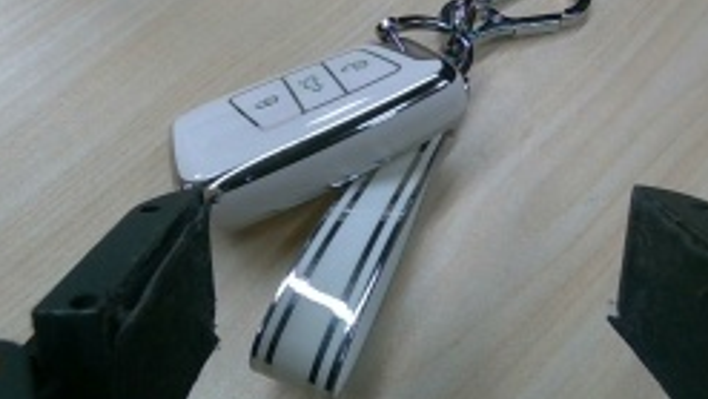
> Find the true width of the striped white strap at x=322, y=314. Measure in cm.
Around 1.7 cm, I'd say.
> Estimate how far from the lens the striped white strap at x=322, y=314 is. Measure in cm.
11.6 cm.
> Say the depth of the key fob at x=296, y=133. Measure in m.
Approximately 0.129 m.
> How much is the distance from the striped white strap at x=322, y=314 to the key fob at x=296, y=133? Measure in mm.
Straight line: 37 mm.
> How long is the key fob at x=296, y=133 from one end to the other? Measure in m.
around 0.063 m
